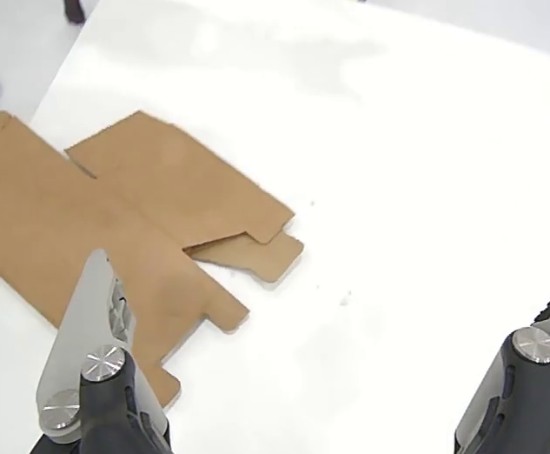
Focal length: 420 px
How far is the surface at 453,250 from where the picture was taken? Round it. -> It's roughly 0.32 m from the lens.
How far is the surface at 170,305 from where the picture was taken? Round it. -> It's roughly 0.27 m from the lens.
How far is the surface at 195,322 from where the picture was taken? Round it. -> It's roughly 0.26 m from the lens.
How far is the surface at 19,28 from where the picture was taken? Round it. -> It's roughly 1.39 m from the lens.
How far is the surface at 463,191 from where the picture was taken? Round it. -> It's roughly 0.35 m from the lens.
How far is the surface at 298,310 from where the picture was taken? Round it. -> It's roughly 0.28 m from the lens.
